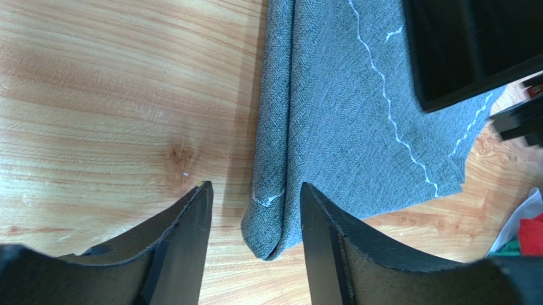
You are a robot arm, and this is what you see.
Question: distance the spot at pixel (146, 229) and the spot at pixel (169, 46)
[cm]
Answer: 8.5 centimetres.

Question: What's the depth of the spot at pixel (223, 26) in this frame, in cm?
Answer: 15.3 centimetres.

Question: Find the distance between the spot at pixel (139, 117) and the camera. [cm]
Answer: 13.7 centimetres.

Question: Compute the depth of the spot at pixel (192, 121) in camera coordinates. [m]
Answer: 0.153 metres.

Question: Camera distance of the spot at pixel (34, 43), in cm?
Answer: 10.9 centimetres.

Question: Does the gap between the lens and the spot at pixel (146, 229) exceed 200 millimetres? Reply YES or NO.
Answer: NO.

